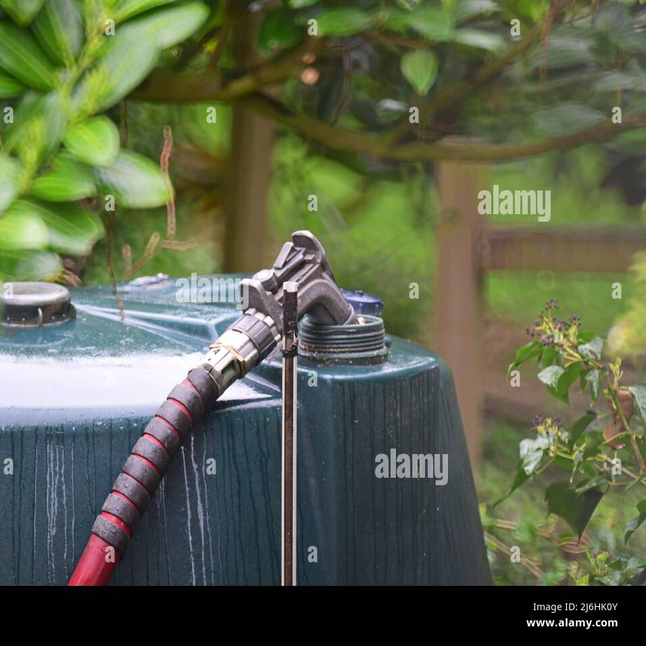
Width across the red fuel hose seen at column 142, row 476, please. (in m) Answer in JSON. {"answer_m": 0.05}
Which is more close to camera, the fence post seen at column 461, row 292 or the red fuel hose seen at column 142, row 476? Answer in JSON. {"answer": "red fuel hose"}
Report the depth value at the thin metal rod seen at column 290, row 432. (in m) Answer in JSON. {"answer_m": 2.02}
